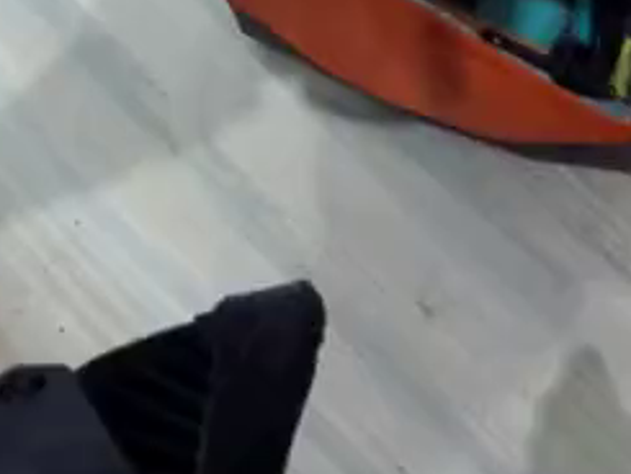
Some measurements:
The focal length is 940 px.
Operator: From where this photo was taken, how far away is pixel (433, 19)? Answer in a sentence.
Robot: It's about 0.365 m away.
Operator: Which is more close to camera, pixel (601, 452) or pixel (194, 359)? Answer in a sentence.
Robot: That would be pixel (194, 359).
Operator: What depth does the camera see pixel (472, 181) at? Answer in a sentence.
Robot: I'd say 0.448 m.
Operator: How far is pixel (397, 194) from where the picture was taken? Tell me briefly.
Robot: Close to 0.462 m.
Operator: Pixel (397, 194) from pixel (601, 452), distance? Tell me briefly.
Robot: Around 0.156 m, point to point.
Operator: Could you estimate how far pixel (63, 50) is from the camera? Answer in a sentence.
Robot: It's 0.548 m away.
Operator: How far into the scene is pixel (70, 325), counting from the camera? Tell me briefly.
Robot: Depth: 0.529 m.
